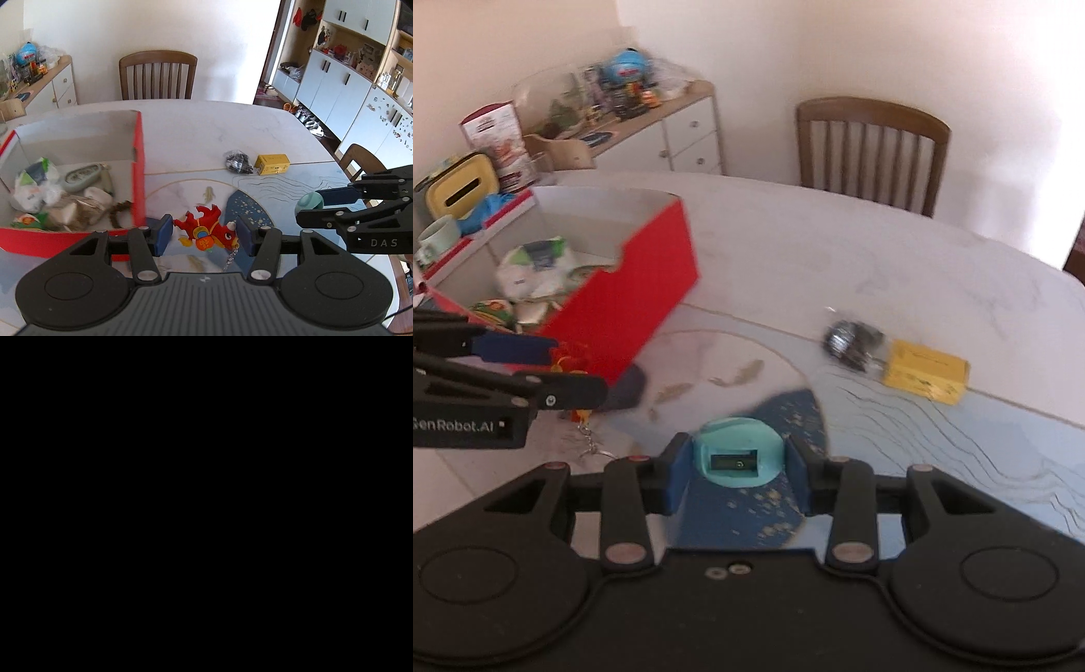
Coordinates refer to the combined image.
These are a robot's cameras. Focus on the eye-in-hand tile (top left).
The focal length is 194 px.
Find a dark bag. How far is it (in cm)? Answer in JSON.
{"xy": [239, 161], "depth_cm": 37.4}
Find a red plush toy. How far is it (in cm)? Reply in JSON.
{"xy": [206, 230], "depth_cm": 14.4}
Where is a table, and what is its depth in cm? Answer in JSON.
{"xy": [196, 134], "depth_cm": 45.3}
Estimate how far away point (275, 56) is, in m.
2.537
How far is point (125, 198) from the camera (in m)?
0.302
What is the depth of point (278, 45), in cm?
236.6
